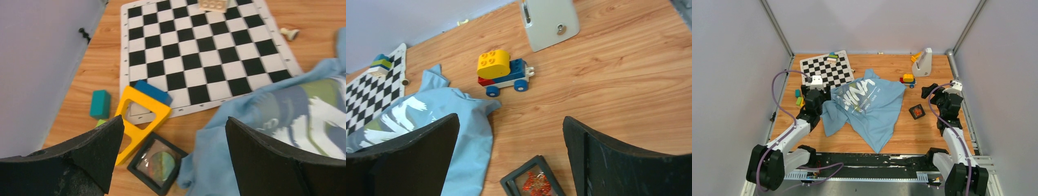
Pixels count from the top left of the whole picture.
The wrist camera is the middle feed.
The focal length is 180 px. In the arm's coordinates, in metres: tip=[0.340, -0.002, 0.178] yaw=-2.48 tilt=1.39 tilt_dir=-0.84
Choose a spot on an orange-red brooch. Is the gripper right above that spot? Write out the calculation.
Orange-red brooch: at (535, 185)
Where the gripper would land: (553, 152)
Gap right in the image: about -0.027 m
Gap up in the image: about -0.048 m
Image right, in the arm's axes = (cos(yaw), sin(yaw)) = (cos(-2.48), sin(-2.48)) = (-0.789, -0.614)
Image up, in the arm's axes = (-sin(yaw), cos(yaw)) = (0.614, -0.789)
Move = gap right * image right + gap up * image up = -0.027 * (-0.789, -0.614) + (-0.048) * (0.614, -0.789) = (-0.008, 0.054) m
Target = tip + move = (0.340, -0.002) + (-0.008, 0.054) = (0.332, 0.052) m
Length of the move = sqrt((-0.008)^2 + 0.054^2) = 0.055 m
Lined up (within 0.02 m)? 0.055 >= 0.02, so no
